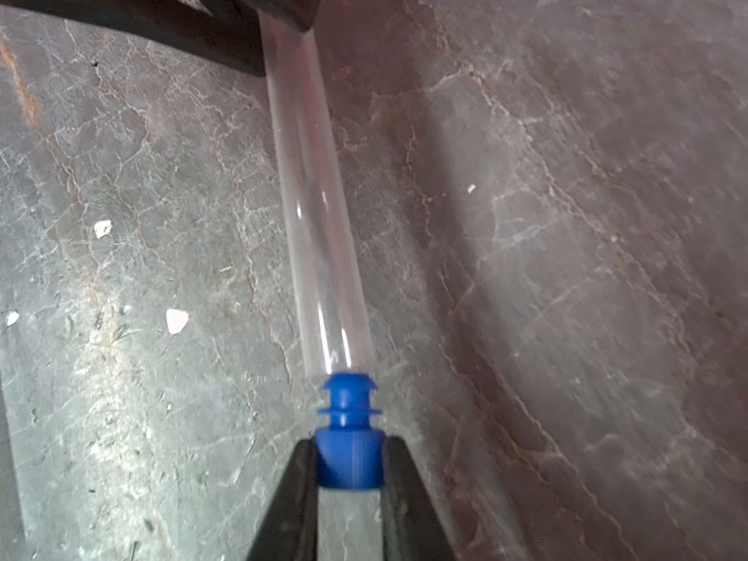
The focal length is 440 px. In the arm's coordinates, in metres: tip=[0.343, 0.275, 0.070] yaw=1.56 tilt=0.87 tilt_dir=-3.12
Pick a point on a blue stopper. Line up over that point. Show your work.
Blue stopper: pixel (347, 427)
Spot straight below the gripper: (347, 471)
Gap right in the picture ≈ 0.000 m
Gap up in the picture ≈ 0.009 m
Picture right, in the arm's axes = (cos(yaw), sin(yaw)) = (cos(1.56), sin(1.56)) = (0.011, 1.000)
Picture up, in the arm's axes = (-sin(yaw), cos(yaw)) = (-1.000, 0.011)
Move = gap right × picture right + gap up × picture up = 0.000 × (0.011, 1.000) + 0.009 × (-1.000, 0.011) = (-0.009, 0.000) m
Target = tip + move = (0.343, 0.275) + (-0.009, 0.000) = (0.334, 0.275) m
Length of the move = √((-0.009)² + 0.000²) = 0.009 m
Already lined up (within 0.02 m)? 0.009 < 0.02, so yes
